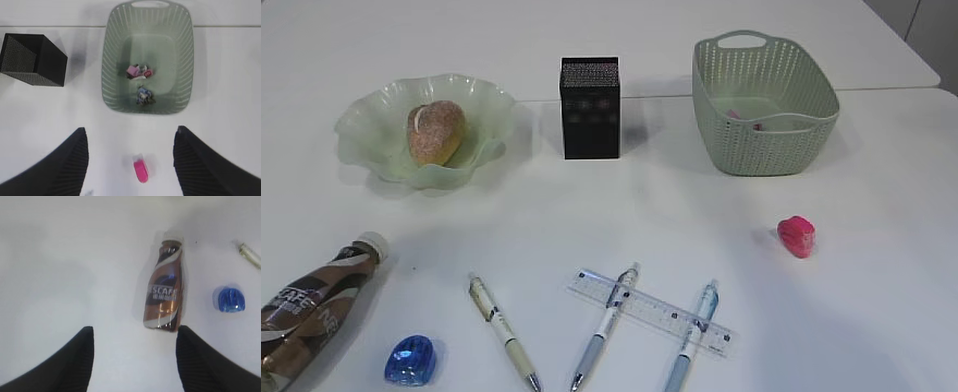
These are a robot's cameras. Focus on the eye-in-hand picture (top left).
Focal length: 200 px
Prompt: How wide do my fingers need to spread to hold the pink sharpener at [141, 169]? I need it in cm. Just the number.
Response: 2.0

Prompt: Depth to the pink sharpener at [141, 169], please. I need it in cm. Just the number.
Response: 35.8

Prompt: Distance of the basket at [116, 61] from the lens? I need it in cm. Just the number.
Response: 43.0

